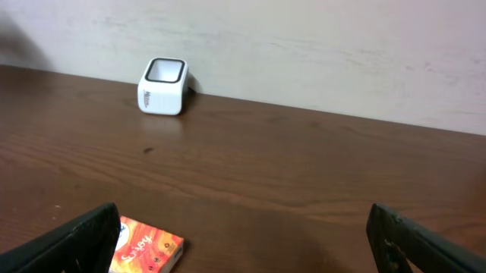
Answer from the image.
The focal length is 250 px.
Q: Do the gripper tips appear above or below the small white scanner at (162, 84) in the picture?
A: below
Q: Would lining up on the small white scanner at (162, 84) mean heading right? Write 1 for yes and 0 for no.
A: 0
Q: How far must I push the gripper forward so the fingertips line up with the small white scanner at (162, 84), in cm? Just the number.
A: 40.8
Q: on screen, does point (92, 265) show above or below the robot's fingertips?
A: below
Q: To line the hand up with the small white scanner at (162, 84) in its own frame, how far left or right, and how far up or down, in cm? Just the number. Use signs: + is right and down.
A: [-15.6, 3.8]
